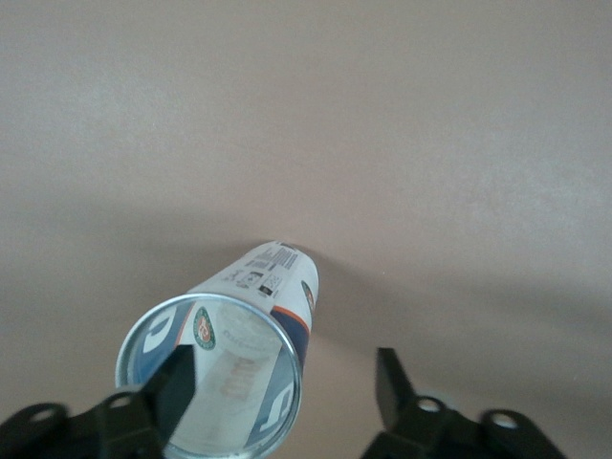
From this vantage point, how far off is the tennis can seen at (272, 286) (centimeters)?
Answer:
20.1 cm
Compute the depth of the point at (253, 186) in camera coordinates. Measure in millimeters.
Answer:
346 mm
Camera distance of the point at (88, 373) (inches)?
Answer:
14.7 in
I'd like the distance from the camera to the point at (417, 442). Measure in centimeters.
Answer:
8.8 cm
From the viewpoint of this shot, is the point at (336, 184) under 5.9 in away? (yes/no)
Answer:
no
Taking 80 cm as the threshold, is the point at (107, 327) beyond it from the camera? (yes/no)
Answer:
no
